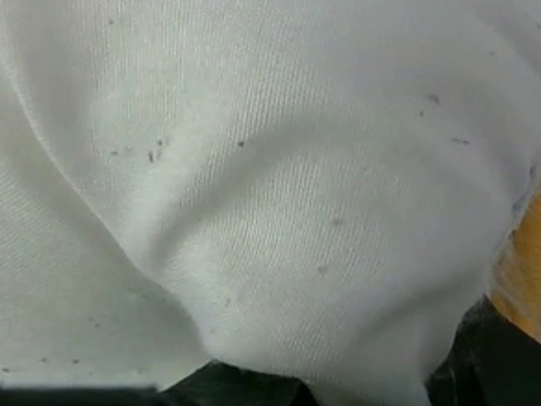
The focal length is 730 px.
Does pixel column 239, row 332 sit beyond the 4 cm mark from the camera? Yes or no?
yes

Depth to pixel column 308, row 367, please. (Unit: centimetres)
approx. 8.7 cm

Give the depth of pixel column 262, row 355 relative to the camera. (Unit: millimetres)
approx. 90 mm

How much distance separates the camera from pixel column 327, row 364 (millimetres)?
approx. 88 mm

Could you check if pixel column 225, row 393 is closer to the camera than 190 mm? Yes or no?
yes

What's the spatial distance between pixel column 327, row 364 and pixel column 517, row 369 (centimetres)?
approx. 2.2 cm

